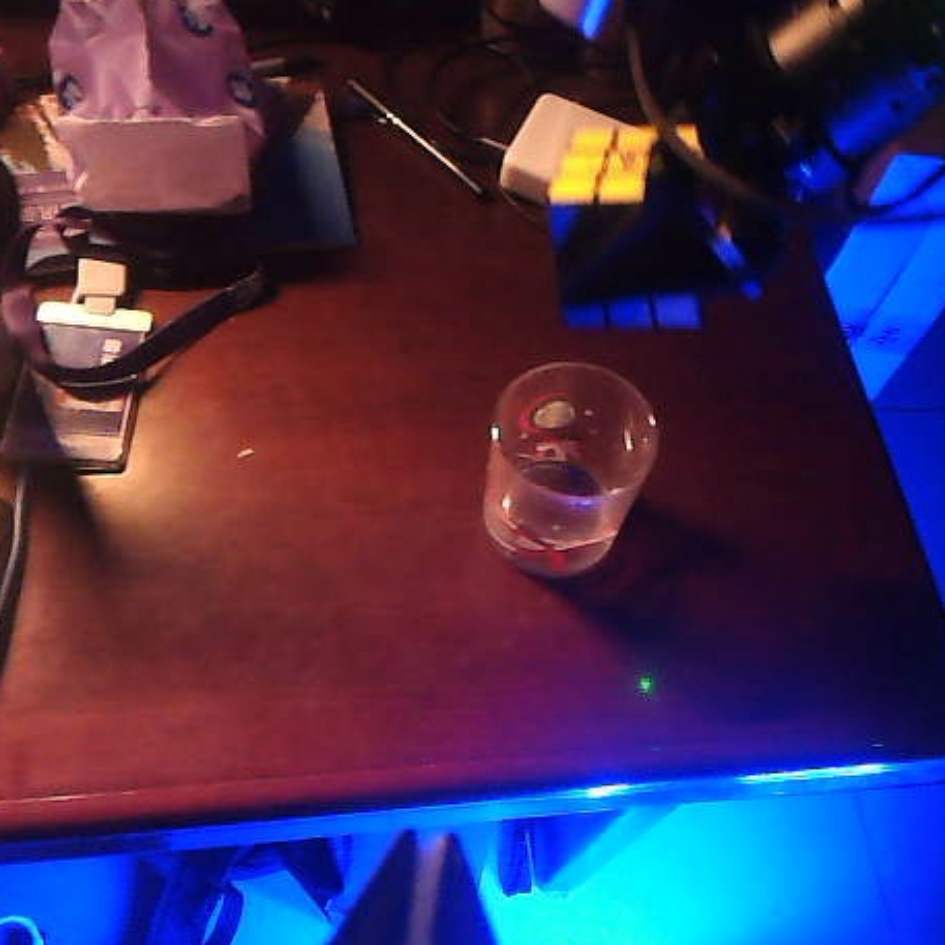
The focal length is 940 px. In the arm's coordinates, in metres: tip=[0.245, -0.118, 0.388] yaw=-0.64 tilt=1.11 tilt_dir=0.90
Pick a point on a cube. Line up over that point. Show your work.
Cube: pixel (627, 232)
Going straight down, the gripper lands: below the image
Error right in the image ≈ 0.052 m
Error up in the image ≈ 0.240 m
Image right, in the arm's axes = (cos(yaw), sin(yaw)) = (cos(-0.64), sin(-0.64)) = (0.802, -0.597)
Image up, in the arm's axes = (-sin(yaw), cos(yaw)) = (0.597, 0.802)
Move = error right * image right + error up * image up = 0.052 * (0.802, -0.597) + 0.240 * (0.597, 0.802) = (0.185, 0.161) m
Target = tip + move = (0.245, -0.118) + (0.185, 0.161) = (0.430, 0.043) m
Length of the move = sqrt(0.185^2 + 0.161^2) = 0.245 m
Lined up to begin with (within 0.02 m)? 0.245 >= 0.02, so no
